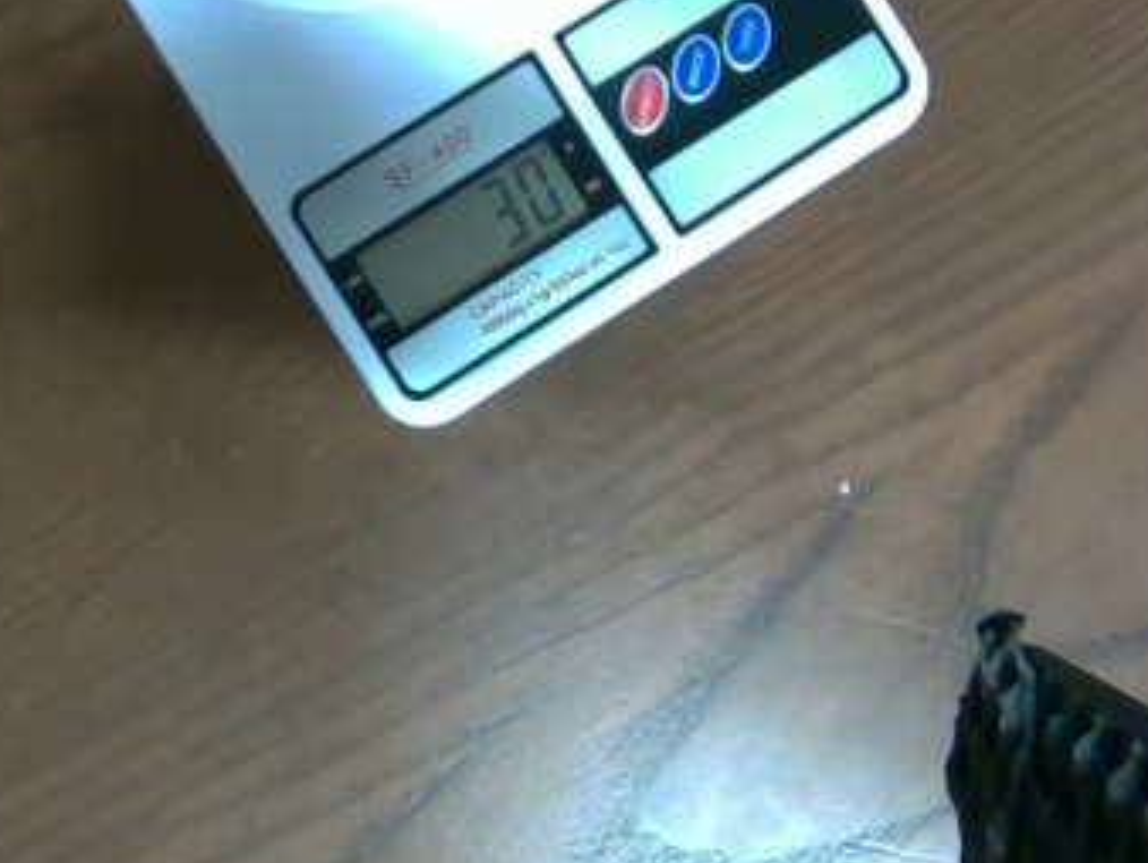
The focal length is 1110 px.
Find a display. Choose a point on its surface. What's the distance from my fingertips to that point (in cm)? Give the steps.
Where the fingertips would meet: at (436, 708), depth: about 9.5 cm
Display: at (517, 208), depth: about 25.5 cm
Ahead = object depth - fingertip depth = 25.5 - 9.5 = 16.0 cm
Right of the fingertips: about 1.7 cm
Down from the fingertips: about -5.9 cm
Straight-line distance = sqrt(ahead^2 + right^2 + down^2) = sqrt(16.0^2 + 1.7^2 + (-5.9)^2) = 17.1 cm
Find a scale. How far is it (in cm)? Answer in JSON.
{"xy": [531, 66], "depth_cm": 25.6}
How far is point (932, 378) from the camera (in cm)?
26.5
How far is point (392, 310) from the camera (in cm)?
25.2
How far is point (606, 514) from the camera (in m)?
0.26
